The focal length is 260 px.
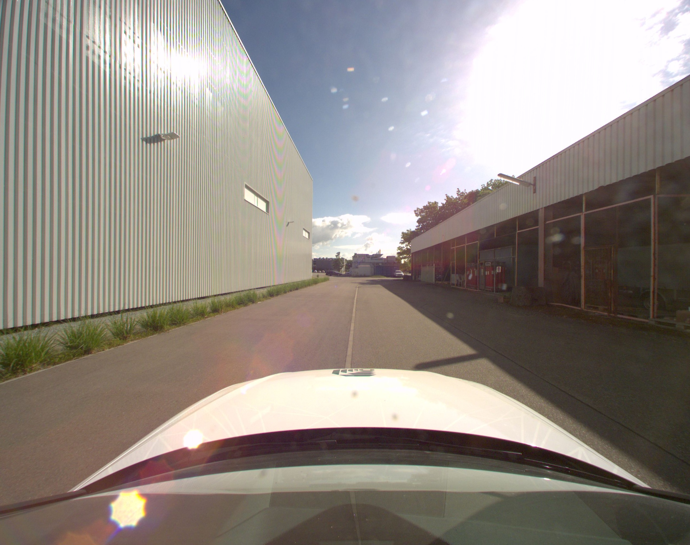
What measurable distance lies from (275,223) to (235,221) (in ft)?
22.8

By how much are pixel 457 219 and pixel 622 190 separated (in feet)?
27.9

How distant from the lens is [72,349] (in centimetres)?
415

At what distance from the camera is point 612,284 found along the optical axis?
8.63m

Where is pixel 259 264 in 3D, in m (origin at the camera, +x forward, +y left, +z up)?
(18.05, 6.28, 0.43)

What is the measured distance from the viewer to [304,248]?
32.1 meters

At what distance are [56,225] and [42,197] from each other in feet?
2.01

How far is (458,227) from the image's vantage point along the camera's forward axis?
19235mm

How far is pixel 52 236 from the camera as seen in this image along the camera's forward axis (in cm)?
589

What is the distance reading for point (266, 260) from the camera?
63.4 ft

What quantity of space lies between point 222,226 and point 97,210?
629 centimetres

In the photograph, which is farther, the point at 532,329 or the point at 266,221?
the point at 266,221

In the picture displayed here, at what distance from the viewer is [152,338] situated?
17.8ft

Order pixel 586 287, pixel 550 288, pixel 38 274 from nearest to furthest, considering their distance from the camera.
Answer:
1. pixel 38 274
2. pixel 586 287
3. pixel 550 288

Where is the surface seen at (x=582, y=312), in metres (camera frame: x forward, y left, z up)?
(8.27, -7.45, -1.30)

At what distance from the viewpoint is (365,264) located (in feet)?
234

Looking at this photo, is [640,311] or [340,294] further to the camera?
[340,294]

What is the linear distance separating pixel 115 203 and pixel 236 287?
7.78 meters

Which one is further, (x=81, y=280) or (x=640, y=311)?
(x=640, y=311)

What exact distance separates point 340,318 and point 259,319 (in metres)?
2.48

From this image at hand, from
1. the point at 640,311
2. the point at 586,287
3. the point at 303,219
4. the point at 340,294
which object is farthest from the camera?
the point at 303,219

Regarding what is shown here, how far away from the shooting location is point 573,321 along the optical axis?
7.06 meters

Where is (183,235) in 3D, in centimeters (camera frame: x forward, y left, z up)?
(1030, 662, 139)
